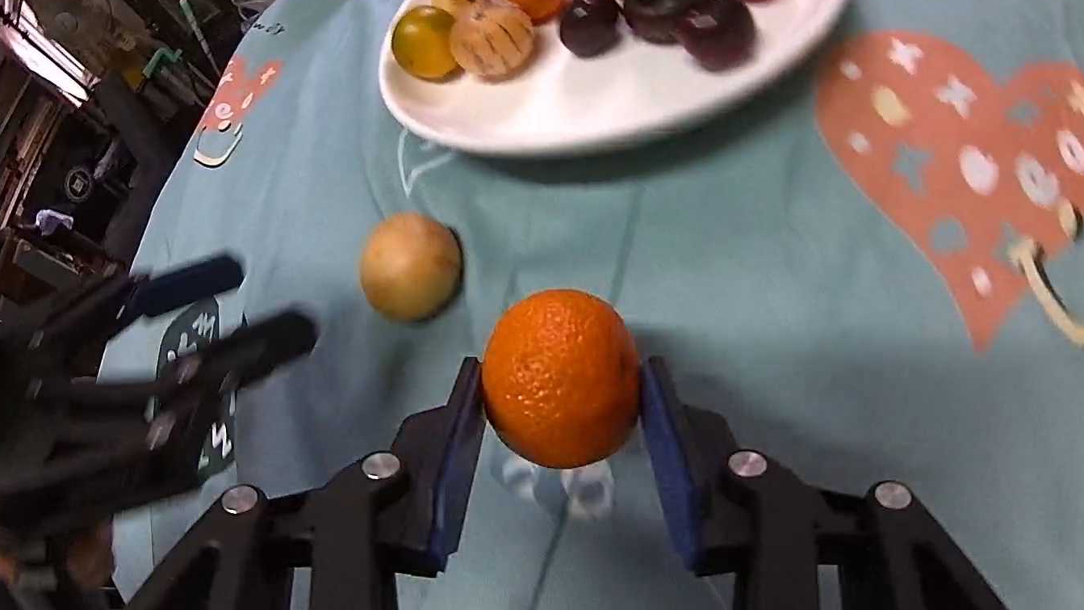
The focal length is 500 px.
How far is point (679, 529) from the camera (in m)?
0.072
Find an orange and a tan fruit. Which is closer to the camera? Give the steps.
Orange: at (561, 376), depth ≈ 10.4 cm
Tan fruit: at (409, 266), depth ≈ 18.4 cm
Compare the depths: 10.4 < 18.4
Closer to the camera: orange
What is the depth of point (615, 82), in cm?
21.1
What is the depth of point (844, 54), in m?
0.178
